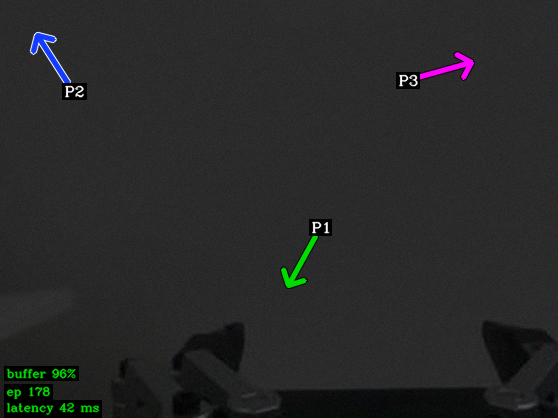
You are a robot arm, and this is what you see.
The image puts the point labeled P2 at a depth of 74.4cm.
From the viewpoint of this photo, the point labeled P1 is 68.6cm away.
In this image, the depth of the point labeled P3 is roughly 60.5cm.
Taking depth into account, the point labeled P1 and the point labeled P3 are 31.7cm apart.
